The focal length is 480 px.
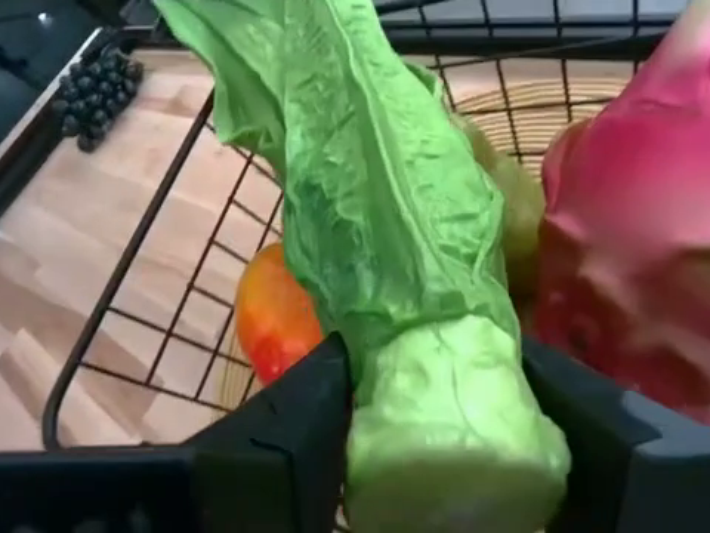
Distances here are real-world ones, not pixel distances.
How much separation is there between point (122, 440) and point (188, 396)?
0.263ft

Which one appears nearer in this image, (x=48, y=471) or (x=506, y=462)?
(x=48, y=471)

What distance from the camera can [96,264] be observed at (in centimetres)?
48.5

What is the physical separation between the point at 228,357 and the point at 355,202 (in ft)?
0.863

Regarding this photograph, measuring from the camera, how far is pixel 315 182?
104 millimetres

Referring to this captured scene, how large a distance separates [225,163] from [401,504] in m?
0.428

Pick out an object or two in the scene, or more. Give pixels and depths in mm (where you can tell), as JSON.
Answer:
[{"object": "leafy green vegetable", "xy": [366, 193], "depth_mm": 96}, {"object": "dragon fruit", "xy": [675, 253]}]

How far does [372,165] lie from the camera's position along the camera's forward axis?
0.097 meters

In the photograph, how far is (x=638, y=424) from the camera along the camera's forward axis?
61mm

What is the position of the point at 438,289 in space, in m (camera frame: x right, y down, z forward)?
(0.014, 0.004, 0.081)

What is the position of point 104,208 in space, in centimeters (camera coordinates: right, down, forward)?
(-26.9, -6.3, 53.2)

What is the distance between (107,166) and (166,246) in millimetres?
204

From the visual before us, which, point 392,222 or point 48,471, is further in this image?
point 392,222

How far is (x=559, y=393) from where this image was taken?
7.3 cm

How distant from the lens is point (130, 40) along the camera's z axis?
2.304 ft

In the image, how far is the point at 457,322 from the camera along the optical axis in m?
0.080

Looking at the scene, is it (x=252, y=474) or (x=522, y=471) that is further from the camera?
(x=522, y=471)

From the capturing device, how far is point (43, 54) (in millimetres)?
3092
